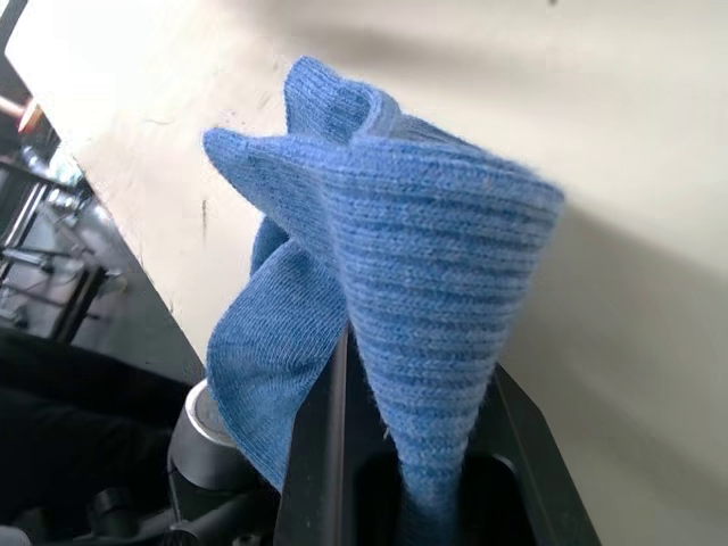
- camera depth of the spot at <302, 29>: 182 millimeters
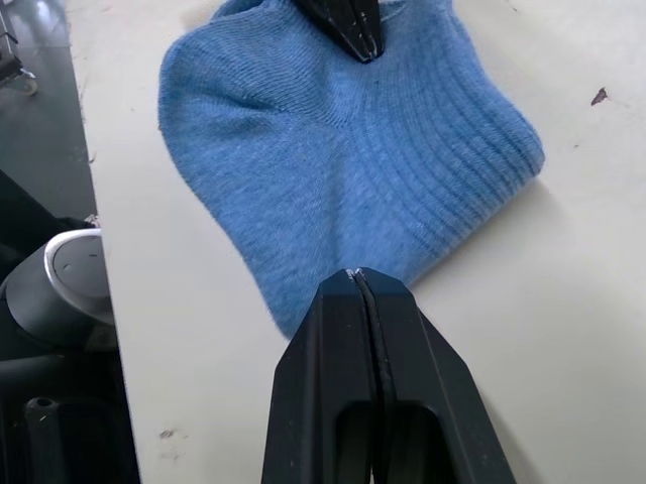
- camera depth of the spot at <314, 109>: 125 millimeters
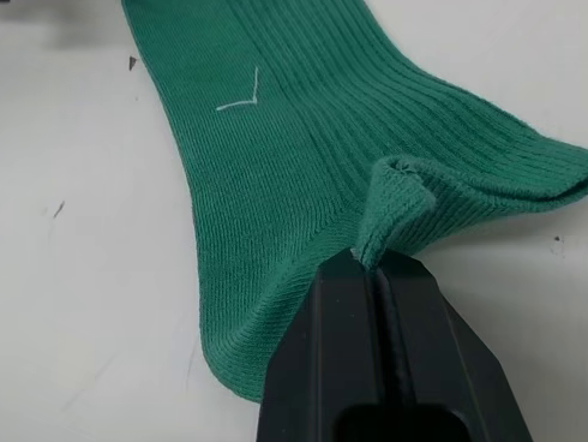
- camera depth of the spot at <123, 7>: 183 millimeters
